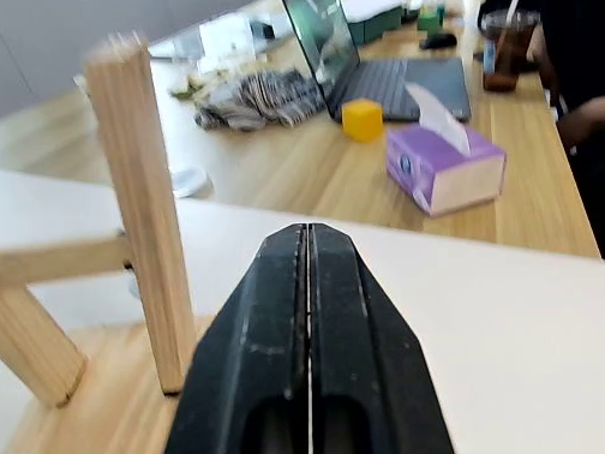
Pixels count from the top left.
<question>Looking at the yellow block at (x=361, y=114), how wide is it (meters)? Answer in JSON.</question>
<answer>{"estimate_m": 0.056}</answer>
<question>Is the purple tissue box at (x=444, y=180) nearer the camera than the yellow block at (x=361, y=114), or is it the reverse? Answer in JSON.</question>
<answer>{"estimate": "purple tissue box"}</answer>
